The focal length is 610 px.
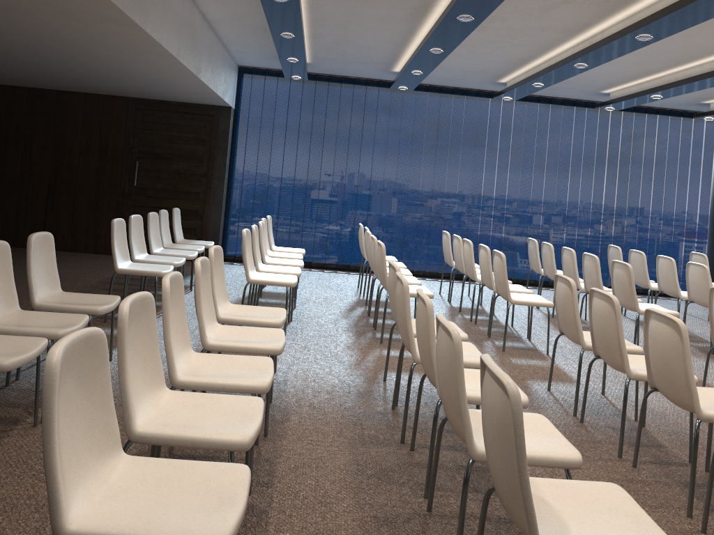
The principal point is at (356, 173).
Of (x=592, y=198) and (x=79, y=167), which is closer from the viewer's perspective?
(x=79, y=167)

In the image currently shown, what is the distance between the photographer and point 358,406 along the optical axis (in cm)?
388

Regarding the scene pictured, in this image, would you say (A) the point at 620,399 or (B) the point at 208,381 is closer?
(B) the point at 208,381

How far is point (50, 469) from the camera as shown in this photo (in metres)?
1.53

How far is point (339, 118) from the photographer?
9878mm

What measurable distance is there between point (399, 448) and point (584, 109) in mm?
8152

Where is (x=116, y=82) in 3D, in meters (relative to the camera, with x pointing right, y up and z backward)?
(-3.12, 1.18, -7.94)

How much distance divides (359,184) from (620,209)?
4378 millimetres

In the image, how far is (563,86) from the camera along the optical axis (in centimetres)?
909

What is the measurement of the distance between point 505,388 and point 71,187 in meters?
9.06

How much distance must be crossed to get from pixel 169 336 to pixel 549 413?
265cm

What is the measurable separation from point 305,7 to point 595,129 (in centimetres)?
608

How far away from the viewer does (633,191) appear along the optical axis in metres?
10.2

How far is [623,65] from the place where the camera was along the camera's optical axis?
7443mm

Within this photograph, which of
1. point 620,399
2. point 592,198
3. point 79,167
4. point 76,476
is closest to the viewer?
point 76,476

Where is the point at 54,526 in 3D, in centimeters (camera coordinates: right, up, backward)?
(-75, -88, -152)

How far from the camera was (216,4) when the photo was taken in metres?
6.38

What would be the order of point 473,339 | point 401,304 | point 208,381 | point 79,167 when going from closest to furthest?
1. point 208,381
2. point 401,304
3. point 473,339
4. point 79,167

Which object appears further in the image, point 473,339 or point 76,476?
point 473,339

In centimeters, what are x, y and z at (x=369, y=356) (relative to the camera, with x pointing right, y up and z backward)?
(10, -152, -505)

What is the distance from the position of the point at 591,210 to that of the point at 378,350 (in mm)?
6153

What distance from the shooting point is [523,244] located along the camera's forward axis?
33.0 ft

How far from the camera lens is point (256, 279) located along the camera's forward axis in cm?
553
